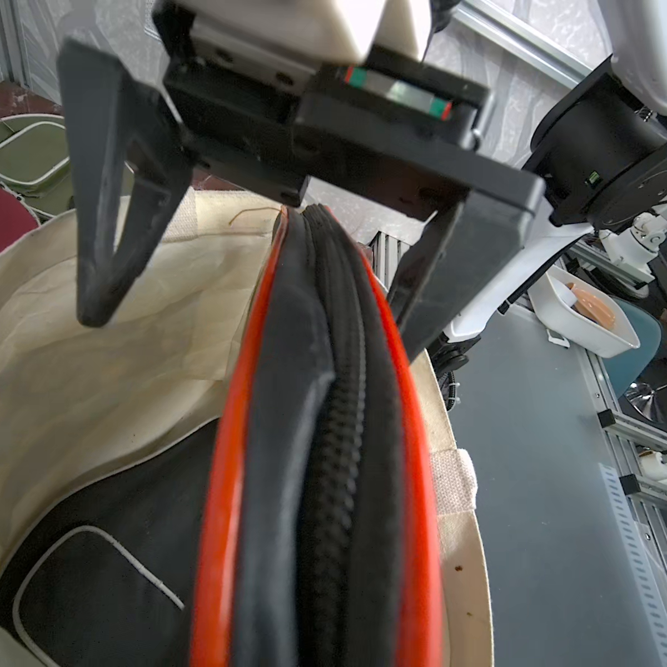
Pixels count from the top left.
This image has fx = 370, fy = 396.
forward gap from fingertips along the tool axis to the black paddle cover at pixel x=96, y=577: 13 cm.
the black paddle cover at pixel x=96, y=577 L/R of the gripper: Left.
